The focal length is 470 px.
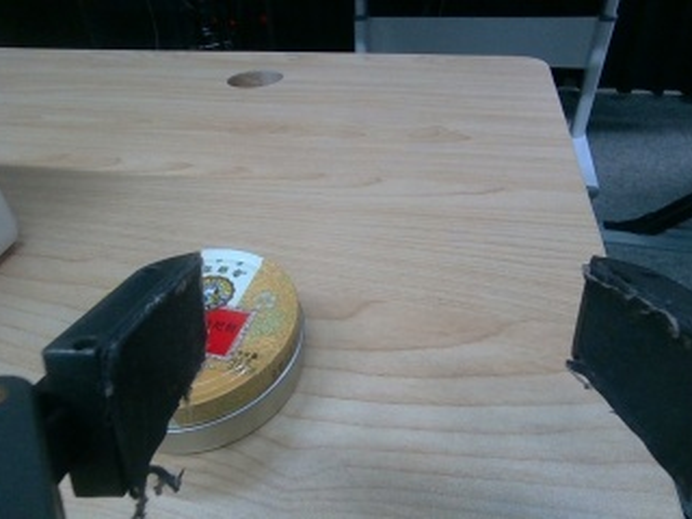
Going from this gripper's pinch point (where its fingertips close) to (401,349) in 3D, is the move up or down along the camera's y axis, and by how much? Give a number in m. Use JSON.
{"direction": "down", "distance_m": 0.025}

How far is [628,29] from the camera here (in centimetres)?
195.2

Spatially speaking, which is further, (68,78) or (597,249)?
(68,78)

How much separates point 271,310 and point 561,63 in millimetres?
1528

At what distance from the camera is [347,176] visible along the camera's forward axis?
0.269 metres

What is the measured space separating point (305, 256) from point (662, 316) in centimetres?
15.5

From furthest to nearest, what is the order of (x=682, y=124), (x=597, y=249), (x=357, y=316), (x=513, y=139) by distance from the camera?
(x=682, y=124) > (x=513, y=139) > (x=597, y=249) > (x=357, y=316)

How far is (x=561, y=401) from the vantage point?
0.148m

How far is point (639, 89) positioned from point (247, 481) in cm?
248.5

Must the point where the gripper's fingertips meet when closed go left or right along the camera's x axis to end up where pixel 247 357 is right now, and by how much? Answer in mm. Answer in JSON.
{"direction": "left", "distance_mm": 36}

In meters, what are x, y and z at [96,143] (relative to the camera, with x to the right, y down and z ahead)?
(-0.171, -0.079, 0.319)

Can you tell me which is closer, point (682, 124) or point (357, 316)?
point (357, 316)

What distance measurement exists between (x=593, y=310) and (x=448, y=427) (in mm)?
70

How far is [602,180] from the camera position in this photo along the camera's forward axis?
152.4 cm

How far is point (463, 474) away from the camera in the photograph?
0.429 feet

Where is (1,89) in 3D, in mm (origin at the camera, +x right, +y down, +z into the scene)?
(-313, -154, 421)

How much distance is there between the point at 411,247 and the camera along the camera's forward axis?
0.213 metres

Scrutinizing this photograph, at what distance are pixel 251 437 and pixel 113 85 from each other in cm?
39.3

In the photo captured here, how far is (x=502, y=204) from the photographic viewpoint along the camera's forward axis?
0.788ft

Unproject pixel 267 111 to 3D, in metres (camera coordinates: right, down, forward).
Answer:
(-0.059, -0.111, 0.352)

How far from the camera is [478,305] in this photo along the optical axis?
0.601 ft

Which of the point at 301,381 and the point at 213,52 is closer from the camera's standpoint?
the point at 301,381

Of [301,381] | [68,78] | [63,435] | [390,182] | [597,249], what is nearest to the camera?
[63,435]

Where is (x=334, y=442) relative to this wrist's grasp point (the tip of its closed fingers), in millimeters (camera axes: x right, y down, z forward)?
(-12, 48, 27)

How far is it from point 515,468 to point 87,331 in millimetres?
117

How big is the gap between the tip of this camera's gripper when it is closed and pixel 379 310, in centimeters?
7.2

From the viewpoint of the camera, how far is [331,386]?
15.5 centimetres
